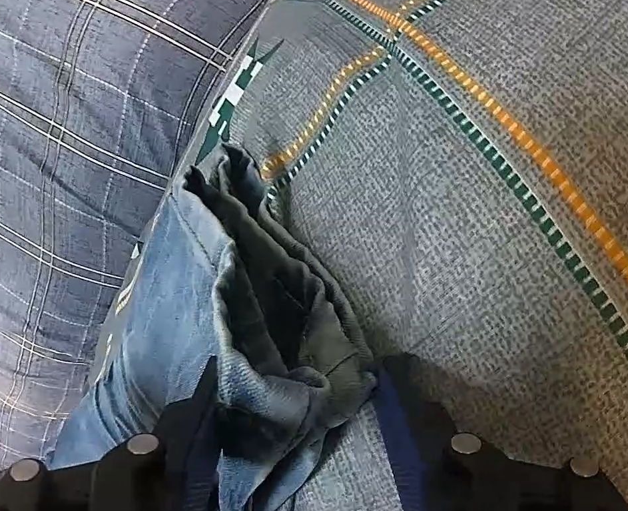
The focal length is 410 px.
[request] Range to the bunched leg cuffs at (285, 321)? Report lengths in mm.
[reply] 131 millimeters
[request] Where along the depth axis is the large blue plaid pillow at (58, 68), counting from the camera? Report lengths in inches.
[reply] 12.2 inches
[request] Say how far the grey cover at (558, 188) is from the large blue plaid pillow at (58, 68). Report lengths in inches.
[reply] 16.3 inches
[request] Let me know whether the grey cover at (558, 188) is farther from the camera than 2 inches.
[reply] Yes
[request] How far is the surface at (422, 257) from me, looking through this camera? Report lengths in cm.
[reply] 10.8 centimeters
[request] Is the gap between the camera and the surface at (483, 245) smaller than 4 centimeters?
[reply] No
